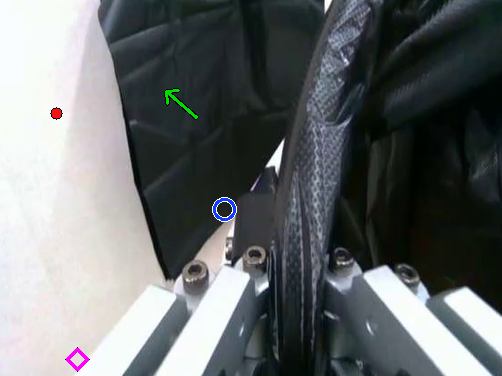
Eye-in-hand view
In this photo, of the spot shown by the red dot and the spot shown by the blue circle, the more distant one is the spot shown by the blue circle.
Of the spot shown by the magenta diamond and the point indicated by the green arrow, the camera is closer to the point indicated by the green arrow.
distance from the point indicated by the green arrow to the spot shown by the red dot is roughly 121 mm
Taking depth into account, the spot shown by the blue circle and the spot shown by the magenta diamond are 267 mm apart.
